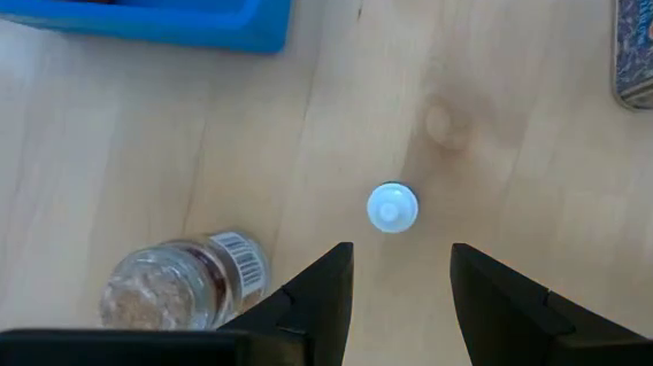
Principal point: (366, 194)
1. where is the white-capped dropper bottle relative to the camera? answer as x, y, z in centimeters, using x right, y down, z forward.
(0.9, 0.5, 12.9)
2. What are the coordinates, in centimeters, of the small jar in a camera-centered frame with axes x right, y down, z forward?
(-6.0, 3.0, 12.2)
